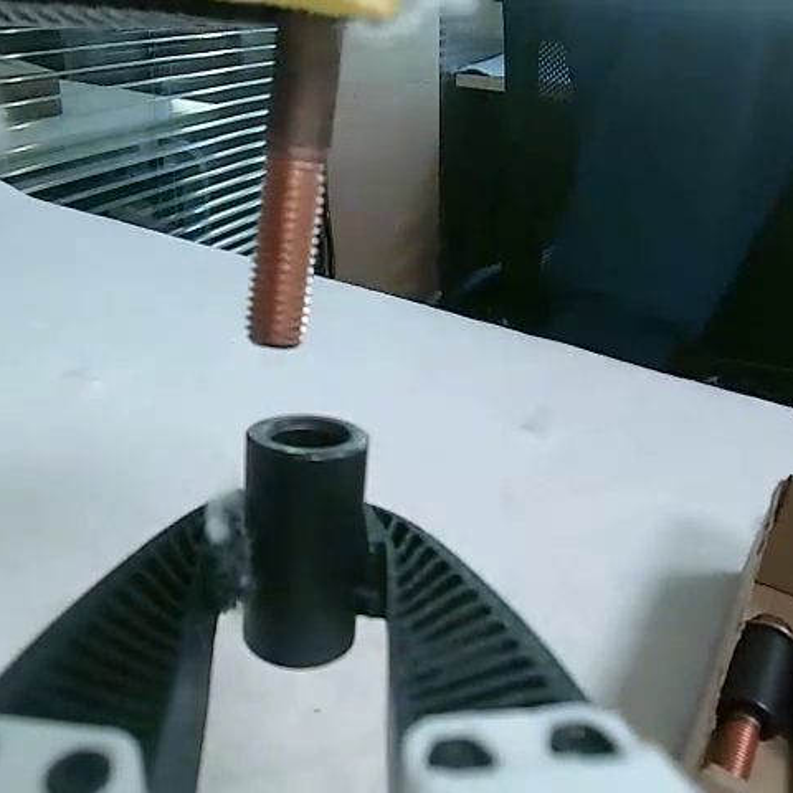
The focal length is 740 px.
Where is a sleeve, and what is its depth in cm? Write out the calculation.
Position in the image: (306, 479)
Opposite edges: (303, 668), (307, 415)
Size in the image = √((307 − 303)² + (668 − 415)²) = 253 px
Real size ≈ 4.2 cm
Depth = focal length × real size / size in the image = 740 × 4.2 / 253 = 12.3 cm
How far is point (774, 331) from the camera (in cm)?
52.2
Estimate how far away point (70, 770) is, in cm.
7.2
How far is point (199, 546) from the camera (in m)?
0.117
